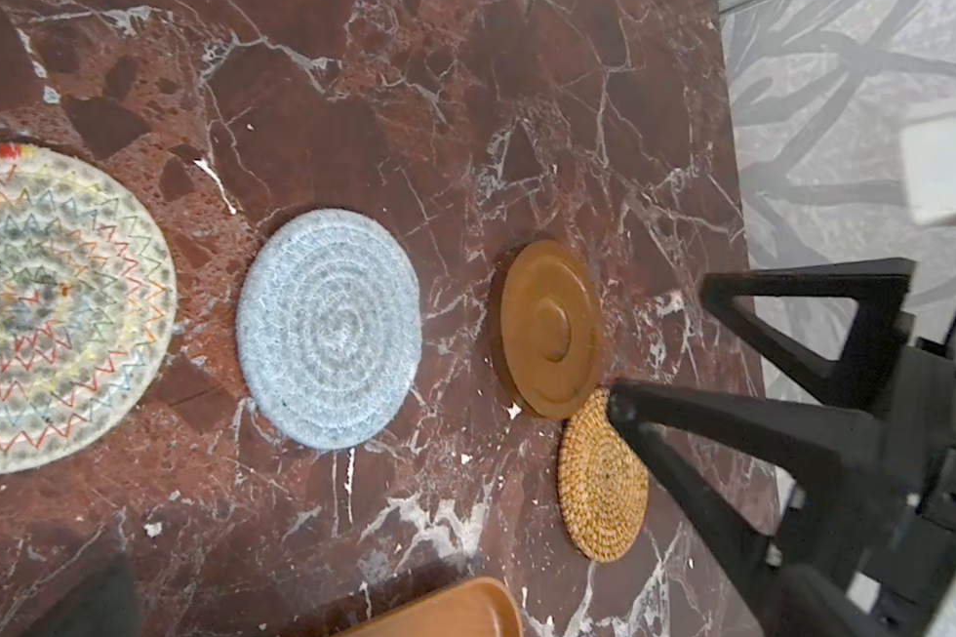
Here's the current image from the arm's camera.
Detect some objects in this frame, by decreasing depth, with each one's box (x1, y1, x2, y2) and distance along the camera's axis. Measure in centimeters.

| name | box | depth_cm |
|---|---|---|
| large brown round plate | [498, 240, 602, 418] | 43.5 |
| light blue round coaster | [236, 209, 421, 450] | 31.4 |

